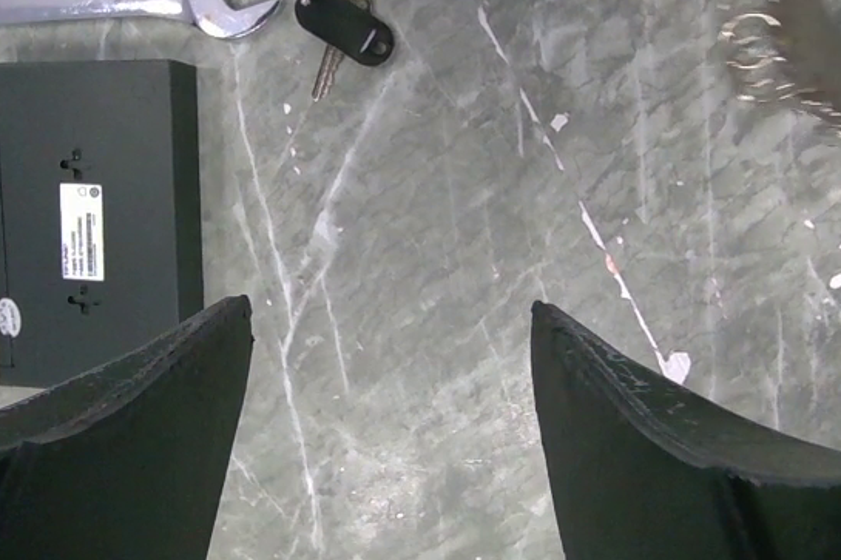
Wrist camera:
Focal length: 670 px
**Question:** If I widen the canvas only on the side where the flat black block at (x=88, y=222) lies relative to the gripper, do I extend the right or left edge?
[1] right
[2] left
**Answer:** [2]

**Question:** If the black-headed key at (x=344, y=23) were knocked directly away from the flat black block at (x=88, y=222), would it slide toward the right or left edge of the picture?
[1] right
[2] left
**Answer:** [1]

